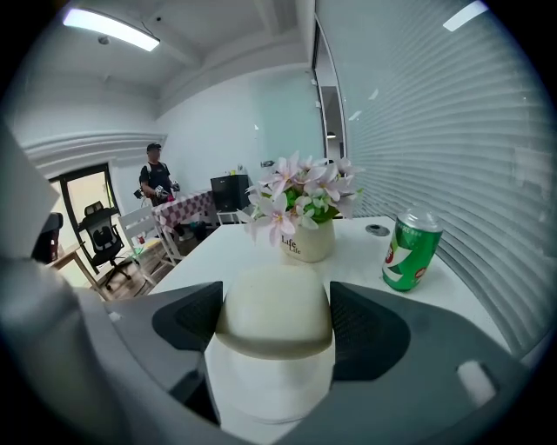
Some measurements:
Estimate the real-world distance between the spot at (191,131) and the checked tablecloth @ (188,209). Round it. Write numbers in words.
One hundred fifty-three centimetres

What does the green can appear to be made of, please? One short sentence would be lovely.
It appears to be made of metal.

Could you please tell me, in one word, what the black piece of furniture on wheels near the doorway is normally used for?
Sitting

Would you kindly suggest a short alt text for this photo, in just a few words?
Gripper view of a white tabletop with flowers

Estimate depth: the checked tablecloth @ (188,209). Round it. Write numbers in words.
One hundred forty centimetres

How far is the spot at (273,254) located from the spot at (350,282)? Round it. Write numbers in words.
Seventeen centimetres

